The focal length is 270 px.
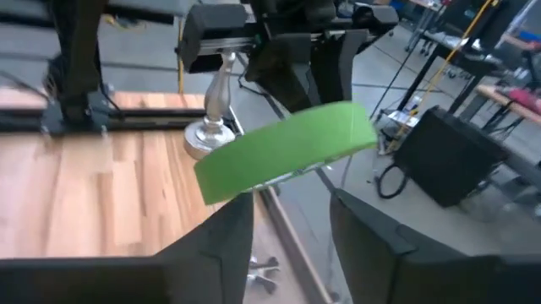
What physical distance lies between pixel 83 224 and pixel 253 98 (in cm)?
239.0

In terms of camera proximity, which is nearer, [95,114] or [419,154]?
[95,114]

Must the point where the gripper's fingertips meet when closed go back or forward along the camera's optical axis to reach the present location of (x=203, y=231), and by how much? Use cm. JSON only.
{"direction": "back", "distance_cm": 4.0}

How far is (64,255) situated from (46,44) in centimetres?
287.2

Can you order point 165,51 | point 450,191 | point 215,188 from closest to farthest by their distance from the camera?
point 215,188 → point 450,191 → point 165,51

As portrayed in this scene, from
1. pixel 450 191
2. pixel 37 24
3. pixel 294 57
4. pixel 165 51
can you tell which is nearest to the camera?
pixel 294 57

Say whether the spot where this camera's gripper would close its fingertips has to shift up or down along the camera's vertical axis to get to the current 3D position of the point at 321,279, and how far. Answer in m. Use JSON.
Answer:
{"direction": "down", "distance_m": 0.209}

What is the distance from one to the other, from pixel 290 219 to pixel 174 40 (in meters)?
3.305

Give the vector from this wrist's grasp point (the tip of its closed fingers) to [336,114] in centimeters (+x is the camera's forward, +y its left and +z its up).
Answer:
(3.2, -2.5, 3.9)

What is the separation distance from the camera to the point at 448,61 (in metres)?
2.366

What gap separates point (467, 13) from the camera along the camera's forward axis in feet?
7.639

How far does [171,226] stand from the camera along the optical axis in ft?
1.664

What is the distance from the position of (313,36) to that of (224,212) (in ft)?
0.620

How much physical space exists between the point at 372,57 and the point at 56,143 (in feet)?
17.229

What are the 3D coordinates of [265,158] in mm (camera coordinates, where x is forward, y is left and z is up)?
(133, 2, -3)

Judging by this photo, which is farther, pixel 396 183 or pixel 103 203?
pixel 396 183

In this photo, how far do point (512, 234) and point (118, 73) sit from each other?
11.620ft

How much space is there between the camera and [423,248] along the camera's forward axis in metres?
0.062

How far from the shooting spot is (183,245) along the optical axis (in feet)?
0.202

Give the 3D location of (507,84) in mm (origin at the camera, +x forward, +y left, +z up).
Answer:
(2214, -1956, 565)

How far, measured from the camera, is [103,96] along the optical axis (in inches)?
27.01

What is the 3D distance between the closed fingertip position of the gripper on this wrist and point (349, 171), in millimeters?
2226

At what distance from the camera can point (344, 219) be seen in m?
0.089

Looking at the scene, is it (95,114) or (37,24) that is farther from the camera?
(37,24)

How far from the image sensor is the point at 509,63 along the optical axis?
2.242m

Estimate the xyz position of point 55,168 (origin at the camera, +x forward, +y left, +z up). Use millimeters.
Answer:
(534, 419, -30)

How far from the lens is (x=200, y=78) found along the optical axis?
107.60 inches
